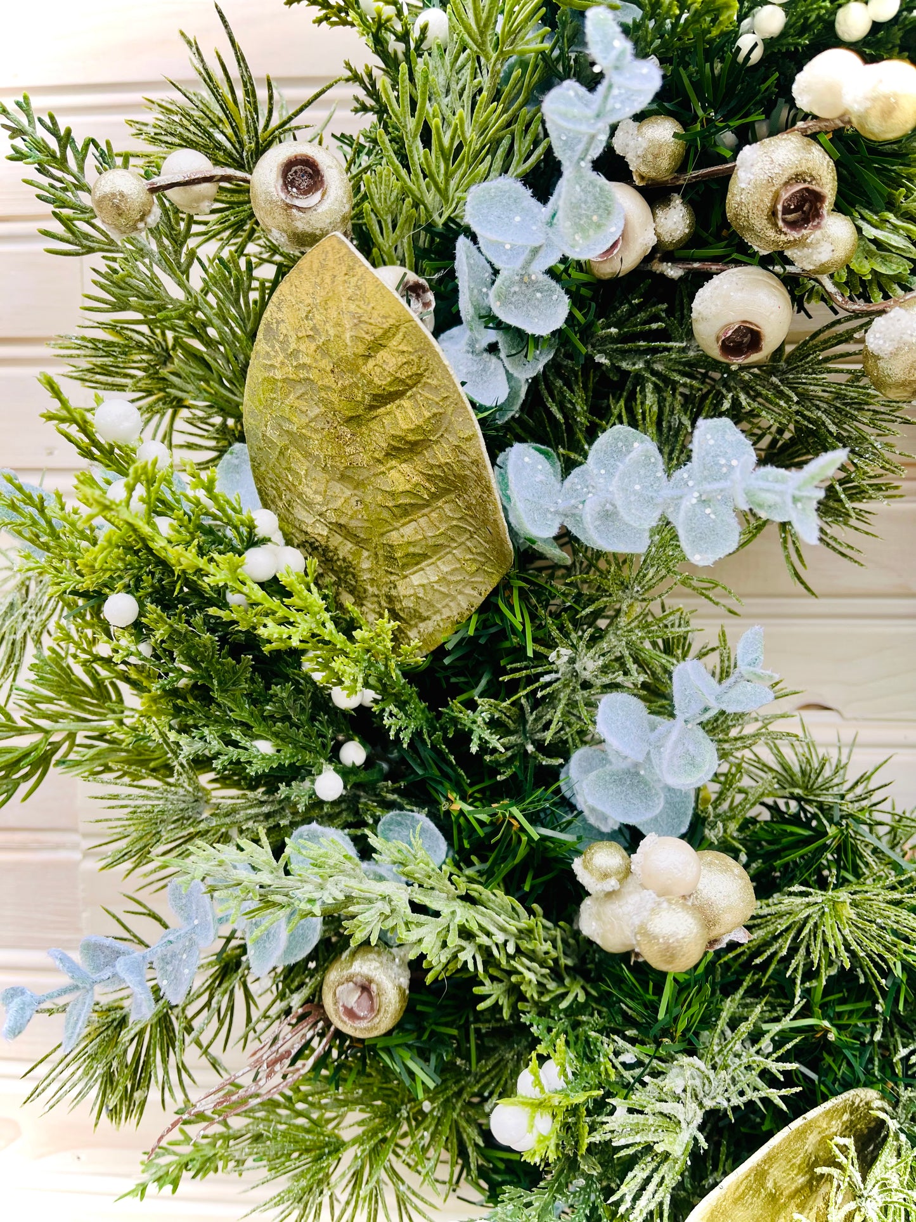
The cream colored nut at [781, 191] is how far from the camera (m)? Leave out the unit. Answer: 0.299
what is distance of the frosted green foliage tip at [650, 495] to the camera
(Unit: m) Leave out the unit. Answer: 0.271
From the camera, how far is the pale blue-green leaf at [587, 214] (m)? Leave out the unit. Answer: 0.264
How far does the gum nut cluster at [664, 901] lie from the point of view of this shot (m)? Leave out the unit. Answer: 0.314
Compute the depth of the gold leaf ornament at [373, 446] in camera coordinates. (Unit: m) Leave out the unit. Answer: 0.308
